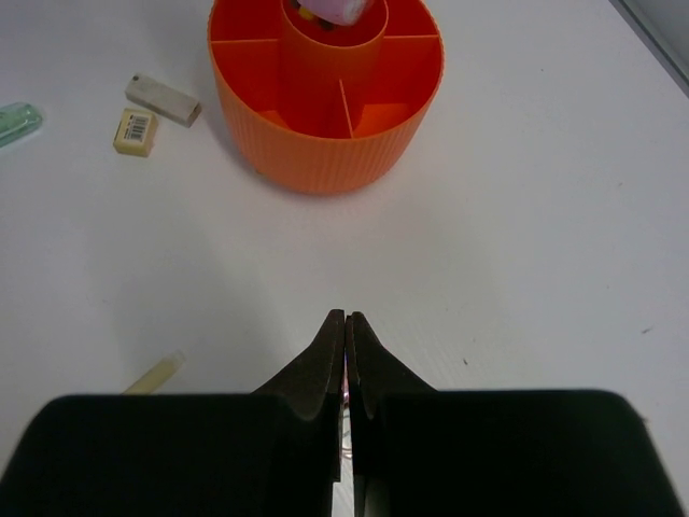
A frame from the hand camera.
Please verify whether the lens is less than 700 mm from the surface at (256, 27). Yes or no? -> Yes
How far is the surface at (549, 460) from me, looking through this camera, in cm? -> 3.1 cm
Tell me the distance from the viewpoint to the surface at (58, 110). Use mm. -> 317 mm
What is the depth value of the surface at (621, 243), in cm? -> 36.5 cm
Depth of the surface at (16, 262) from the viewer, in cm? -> 27.9 cm
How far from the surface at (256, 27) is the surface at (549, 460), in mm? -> 343 mm
